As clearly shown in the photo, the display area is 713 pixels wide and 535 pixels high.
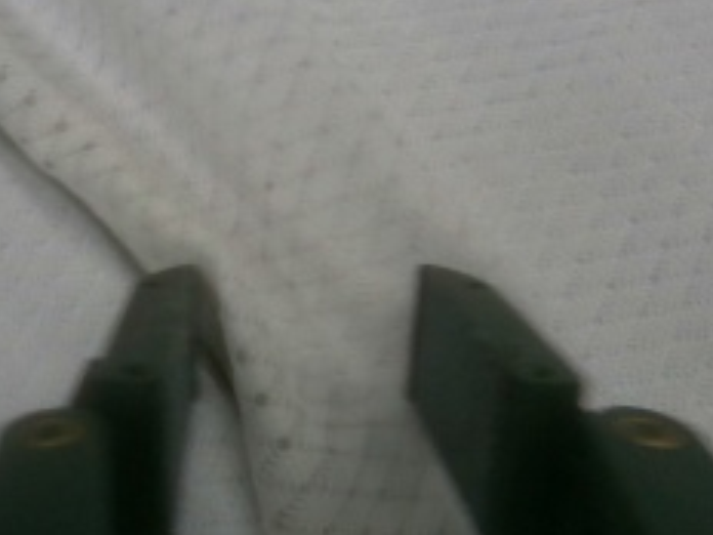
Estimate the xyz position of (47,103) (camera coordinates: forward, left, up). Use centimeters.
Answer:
(10.4, 5.1, 2.7)

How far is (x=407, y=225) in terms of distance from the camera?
0.10 meters

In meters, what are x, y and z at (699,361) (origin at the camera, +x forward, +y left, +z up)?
(0.105, -0.048, -0.014)

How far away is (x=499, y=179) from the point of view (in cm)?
11.3

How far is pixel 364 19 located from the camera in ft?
0.42

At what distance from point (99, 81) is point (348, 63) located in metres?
0.04

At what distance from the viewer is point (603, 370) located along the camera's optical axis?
0.10m

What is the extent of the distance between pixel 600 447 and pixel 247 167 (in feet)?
0.21

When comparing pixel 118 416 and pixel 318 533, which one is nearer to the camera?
pixel 118 416

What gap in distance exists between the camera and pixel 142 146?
4.09 inches

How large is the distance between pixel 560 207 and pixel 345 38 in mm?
49

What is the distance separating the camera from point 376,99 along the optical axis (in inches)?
4.53

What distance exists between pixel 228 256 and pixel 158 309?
0.02 m

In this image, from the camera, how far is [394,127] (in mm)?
113

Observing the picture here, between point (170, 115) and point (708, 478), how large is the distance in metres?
0.09

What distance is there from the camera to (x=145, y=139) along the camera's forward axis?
0.344 ft

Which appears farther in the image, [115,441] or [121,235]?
[121,235]

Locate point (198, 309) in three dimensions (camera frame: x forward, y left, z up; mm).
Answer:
(90, 22, -6)

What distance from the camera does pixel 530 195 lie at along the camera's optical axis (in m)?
0.11
